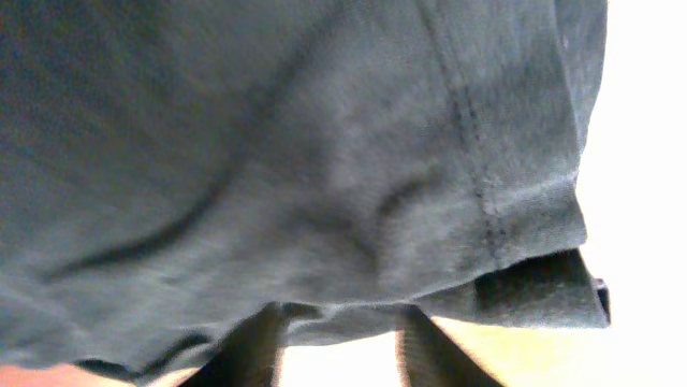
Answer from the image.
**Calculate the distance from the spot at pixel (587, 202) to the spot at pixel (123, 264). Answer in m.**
0.175 m.

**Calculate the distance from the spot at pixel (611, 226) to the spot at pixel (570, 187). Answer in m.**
0.026 m.

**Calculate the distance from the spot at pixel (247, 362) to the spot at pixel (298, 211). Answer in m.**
0.062 m.

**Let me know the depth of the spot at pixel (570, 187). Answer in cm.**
8.9 cm.

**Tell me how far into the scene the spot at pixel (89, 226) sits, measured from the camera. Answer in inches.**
5.8 in.

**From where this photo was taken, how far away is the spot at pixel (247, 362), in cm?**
6.1 cm.

